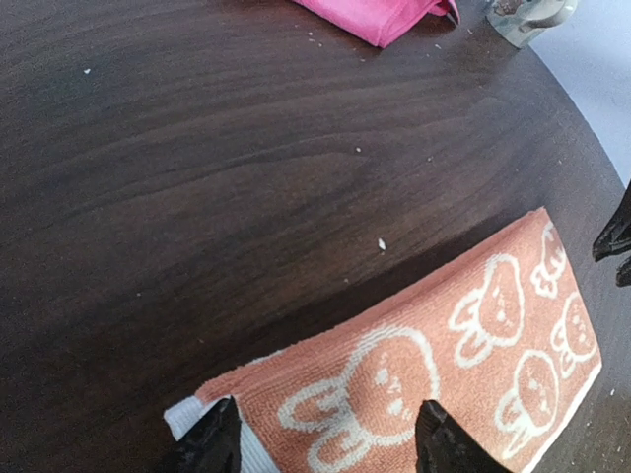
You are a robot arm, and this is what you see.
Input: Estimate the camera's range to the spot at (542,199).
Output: 23.4 centimetres
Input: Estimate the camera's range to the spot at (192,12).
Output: 16.6 centimetres
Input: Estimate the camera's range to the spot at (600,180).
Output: 32.8 centimetres
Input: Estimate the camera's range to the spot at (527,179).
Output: 23.4 centimetres
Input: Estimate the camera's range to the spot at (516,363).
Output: 14.9 centimetres
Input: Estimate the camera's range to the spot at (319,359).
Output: 11.6 centimetres
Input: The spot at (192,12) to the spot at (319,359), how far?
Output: 21.6 centimetres
